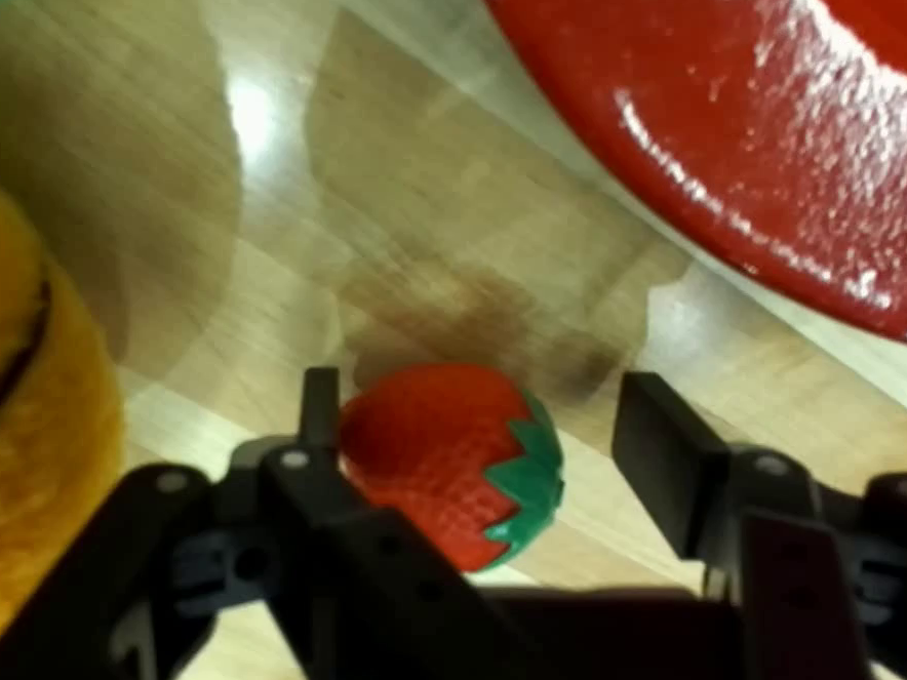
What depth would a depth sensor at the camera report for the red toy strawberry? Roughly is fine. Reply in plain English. Its depth is about 0.14 meters.
